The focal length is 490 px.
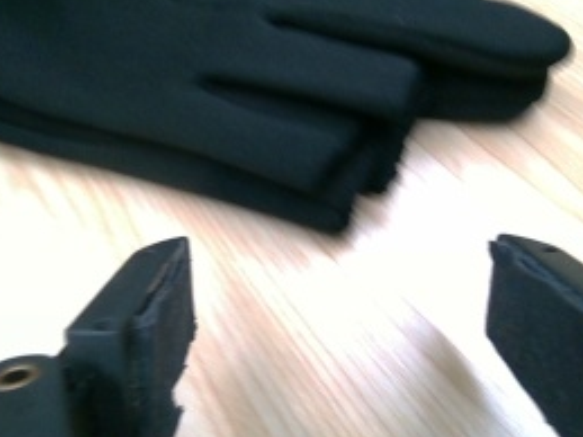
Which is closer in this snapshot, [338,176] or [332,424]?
[332,424]

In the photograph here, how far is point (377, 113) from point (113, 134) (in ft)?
0.25

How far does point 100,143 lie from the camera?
0.15 m

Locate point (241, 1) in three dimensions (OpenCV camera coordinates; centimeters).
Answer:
(-1.5, -6.5, 14.9)

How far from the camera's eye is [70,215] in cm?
14.0

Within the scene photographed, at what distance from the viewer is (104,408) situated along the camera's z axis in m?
0.06

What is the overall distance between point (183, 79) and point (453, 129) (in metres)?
0.08

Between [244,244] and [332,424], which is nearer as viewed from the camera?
[332,424]

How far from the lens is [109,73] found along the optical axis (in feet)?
0.47

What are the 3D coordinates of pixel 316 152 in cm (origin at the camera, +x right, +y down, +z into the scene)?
(0.7, -1.7, 12.9)

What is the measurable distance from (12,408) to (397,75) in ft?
0.39

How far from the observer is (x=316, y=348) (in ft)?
0.39

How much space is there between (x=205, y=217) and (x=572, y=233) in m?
0.10

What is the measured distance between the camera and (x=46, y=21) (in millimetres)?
150

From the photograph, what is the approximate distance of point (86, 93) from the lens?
0.14 metres

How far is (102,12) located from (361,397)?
0.432ft

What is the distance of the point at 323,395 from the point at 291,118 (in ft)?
0.24

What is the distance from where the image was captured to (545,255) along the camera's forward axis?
84 millimetres

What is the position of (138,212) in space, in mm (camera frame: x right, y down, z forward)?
(-43, -2, 139)

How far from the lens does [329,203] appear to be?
13.0cm
